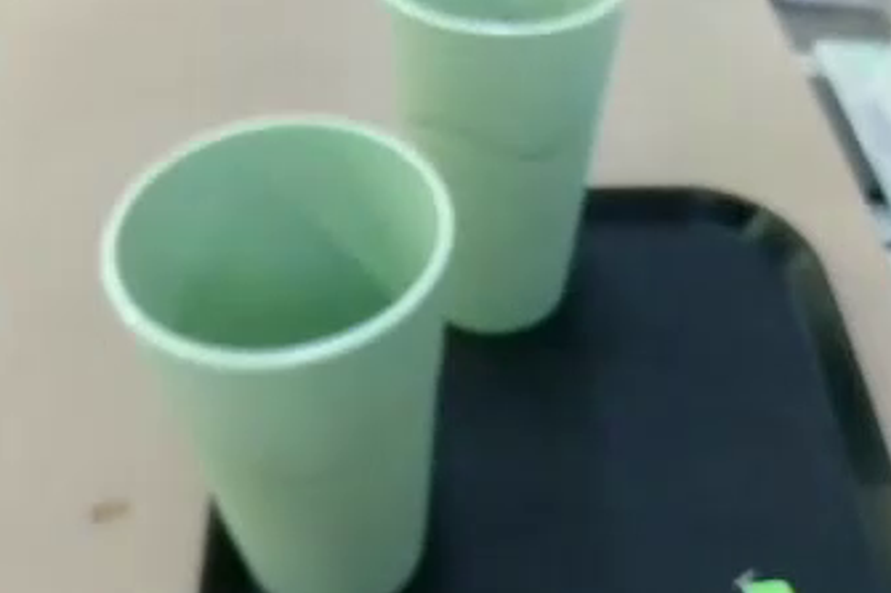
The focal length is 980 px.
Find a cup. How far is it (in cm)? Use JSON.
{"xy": [275, 261], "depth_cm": 29.7}
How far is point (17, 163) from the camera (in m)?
0.519
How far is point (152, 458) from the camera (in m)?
0.386
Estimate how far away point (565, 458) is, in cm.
37.6
